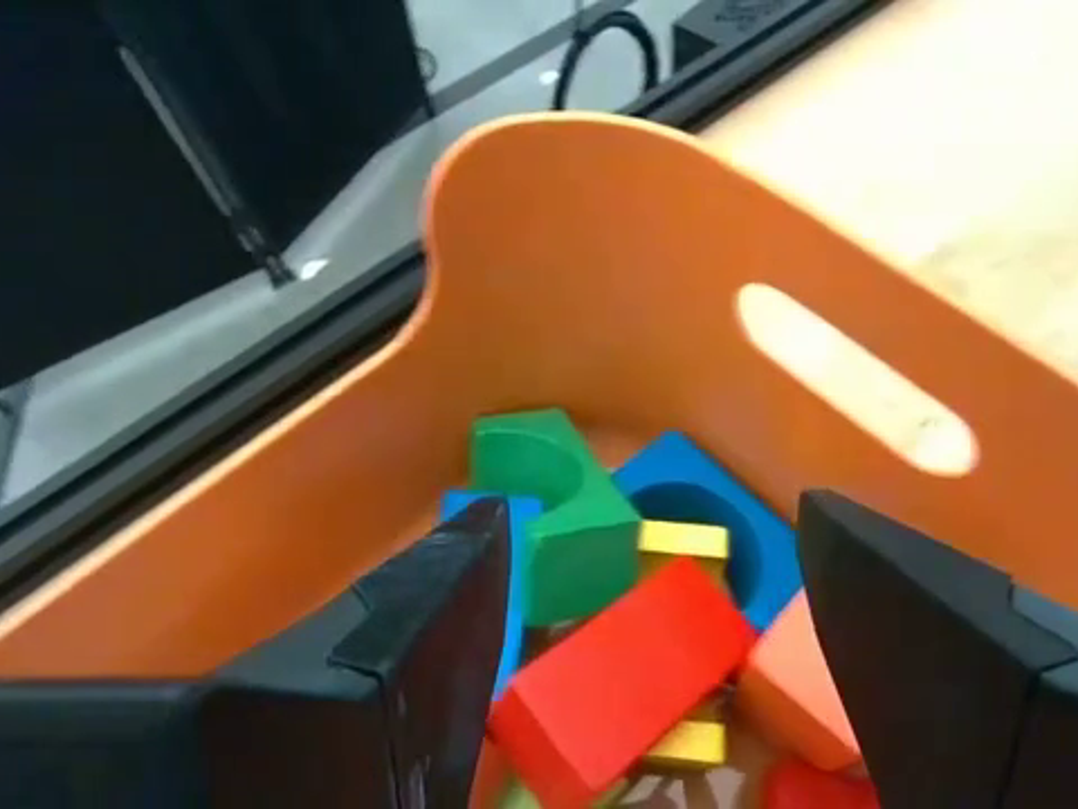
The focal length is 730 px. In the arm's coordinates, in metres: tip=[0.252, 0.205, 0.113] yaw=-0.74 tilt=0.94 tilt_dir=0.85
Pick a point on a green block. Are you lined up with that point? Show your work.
Green block: at (533, 459)
Going straight down, the gripper lands at: (635, 661)
Offset right in the image: about -0.026 m
Offset up in the image: about 0.059 m
Image right, in the arm's axes = (cos(yaw), sin(yaw)) = (cos(-0.74), sin(-0.74)) = (0.738, -0.674)
Image up, in the arm's axes = (-sin(yaw), cos(yaw)) = (0.674, 0.738)
Move = offset right * image right + offset up * image up = -0.026 * (0.738, -0.674) + 0.059 * (0.674, 0.738) = (0.021, 0.061) m
New position = tip + move = (0.252, 0.205) + (0.021, 0.061) = (0.273, 0.266) m
Distance to move = sqrt(0.021^2 + 0.061^2) = 0.065 m
Lined up (within 0.02 m)? 0.065 >= 0.02, so no
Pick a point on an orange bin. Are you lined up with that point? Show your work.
Orange bin: at (603, 234)
Going straight down, the gripper lands at: (635, 661)
Offset right in the image: about -0.005 m
Offset up in the image: about 0.089 m
Image right, in the arm's axes = (cos(yaw), sin(yaw)) = (cos(-0.74), sin(-0.74)) = (0.738, -0.674)
Image up, in the arm's axes = (-sin(yaw), cos(yaw)) = (0.674, 0.738)
Move = offset right * image right + offset up * image up = -0.005 * (0.738, -0.674) + 0.089 * (0.674, 0.738) = (0.056, 0.069) m
New position = tip + move = (0.252, 0.205) + (0.056, 0.069) = (0.308, 0.274) m
Distance to move = sqrt(0.056^2 + 0.069^2) = 0.089 m
Lined up (within 0.02 m)? 0.089 >= 0.02, so no
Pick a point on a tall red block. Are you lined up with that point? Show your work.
Tall red block: at (591, 704)
Going straight down, the gripper lands at: (635, 661)
Offset right in the image: about -0.010 m
Offset up in the image: about -0.009 m
Image right, in the arm's axes = (cos(yaw), sin(yaw)) = (cos(-0.74), sin(-0.74)) = (0.738, -0.674)
Image up, in the arm's axes = (-sin(yaw), cos(yaw)) = (0.674, 0.738)
Move = offset right * image right + offset up * image up = -0.010 * (0.738, -0.674) + (-0.009) * (0.674, 0.738) = (-0.013, 0.000) m
New position = tip + move = (0.252, 0.205) + (-0.013, 0.000) = (0.239, 0.205) m
Distance to move = sqrt((-0.013)^2 + 0.000^2) = 0.013 m
Lined up (within 0.02 m)? 0.013 < 0.02, so yes
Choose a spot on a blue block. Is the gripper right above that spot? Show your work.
Blue block: at (677, 484)
Going straight down, the gripper lands at: (635, 661)
Offset right in the image: about 0.014 m
Offset up in the image: about 0.051 m
Image right, in the arm's axes = (cos(yaw), sin(yaw)) = (cos(-0.74), sin(-0.74)) = (0.738, -0.674)
Image up, in the arm's axes = (-sin(yaw), cos(yaw)) = (0.674, 0.738)
Move = offset right * image right + offset up * image up = 0.014 * (0.738, -0.674) + 0.051 * (0.674, 0.738) = (0.045, 0.028) m
New position = tip + move = (0.252, 0.205) + (0.045, 0.028) = (0.297, 0.233) m
Distance to move = sqrt(0.045^2 + 0.028^2) = 0.053 m
Lined up (within 0.02 m)? 0.053 >= 0.02, so no
